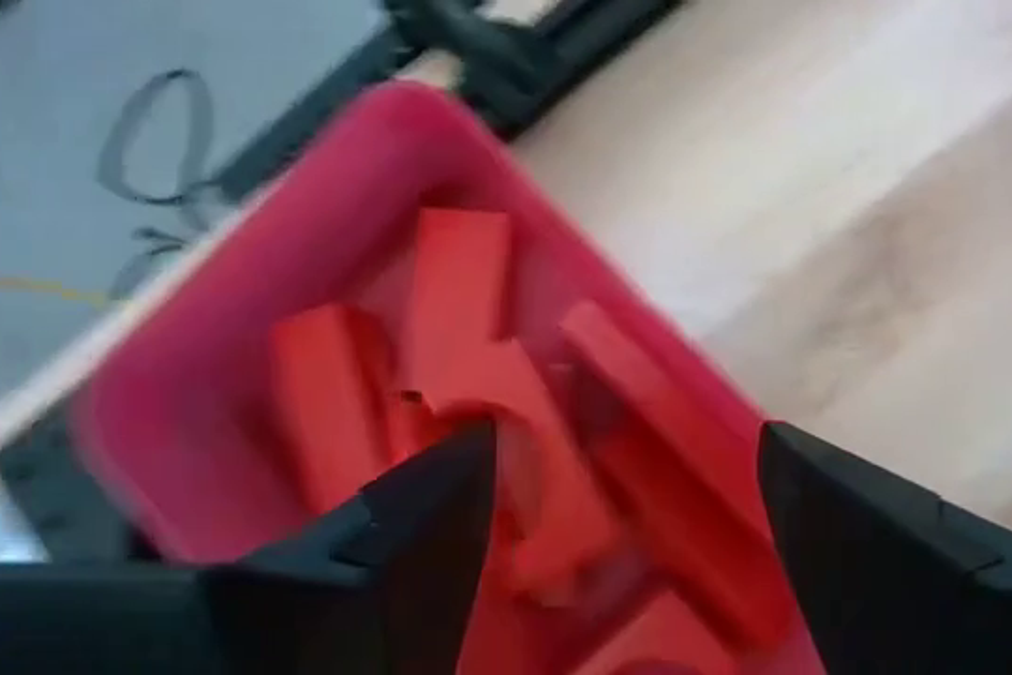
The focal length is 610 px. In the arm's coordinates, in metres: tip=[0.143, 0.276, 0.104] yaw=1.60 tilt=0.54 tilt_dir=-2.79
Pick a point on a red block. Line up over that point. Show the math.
Red block: pixel (323, 340)
Spot straight below the gripper: (657, 448)
Error right in the picture ≈ -0.100 m
Error up in the picture ≈ 0.033 m
Picture right, in the arm's axes = (cos(yaw), sin(yaw)) = (cos(1.60), sin(1.60)) = (-0.029, 1.000)
Picture up, in the arm's axes = (-sin(yaw), cos(yaw)) = (-1.000, -0.029)
Move = error right · picture right + error up · picture up = -0.100 · (-0.029, 1.000) + 0.033 · (-1.000, -0.029) = (-0.030, -0.101) m
New position = tip + move = (0.143, 0.276) + (-0.030, -0.101) = (0.113, 0.175) m
Length of the move = √((-0.030)² + (-0.101)²) = 0.105 m
Lined up before the move (within 0.02 m)? 0.105 ≥ 0.02, so no
